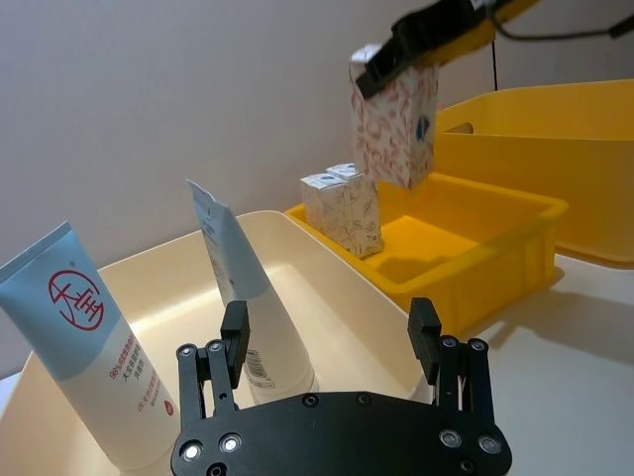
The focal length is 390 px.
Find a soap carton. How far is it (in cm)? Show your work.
Pixel: (394, 121)
Opposite edges: (352, 114), (434, 118)
Span in pixels = √((434 - 352)² + (118 - 114)²) = 82 px
Actual span ≈ 5.9 cm
Distance from the camera = focal length · actual span / span in pixels = 390 · 5.9 / 82 = 28.1 cm
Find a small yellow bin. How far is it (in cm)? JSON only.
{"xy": [485, 252], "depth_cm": 28.7}
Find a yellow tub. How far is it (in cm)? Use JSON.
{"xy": [553, 141], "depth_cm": 32.9}
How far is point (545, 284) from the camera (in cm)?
34.4
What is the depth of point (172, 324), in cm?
44.3
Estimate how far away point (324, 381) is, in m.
0.309
